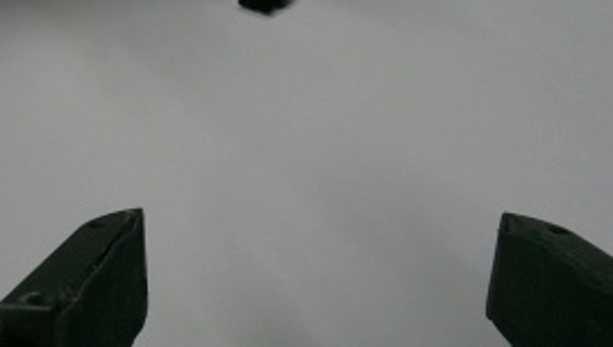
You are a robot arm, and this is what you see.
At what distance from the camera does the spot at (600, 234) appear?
Looks like 18.1 cm.
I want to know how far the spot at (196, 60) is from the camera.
Maybe 25.7 cm.
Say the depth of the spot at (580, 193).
Around 19.3 cm.
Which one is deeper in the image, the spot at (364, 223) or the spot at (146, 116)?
The spot at (146, 116) is deeper.
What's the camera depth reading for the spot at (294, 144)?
It's about 21.7 cm away.
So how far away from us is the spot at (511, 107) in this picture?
22.4 cm or so.
